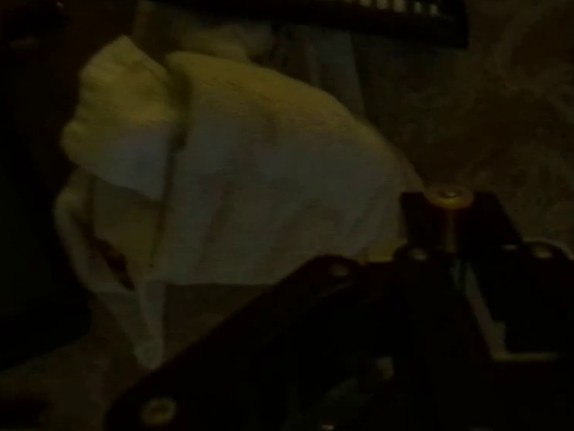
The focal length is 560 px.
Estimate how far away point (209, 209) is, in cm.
30.6
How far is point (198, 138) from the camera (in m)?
0.27
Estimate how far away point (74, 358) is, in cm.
35.5
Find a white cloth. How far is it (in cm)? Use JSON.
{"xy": [235, 180], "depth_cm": 29.9}
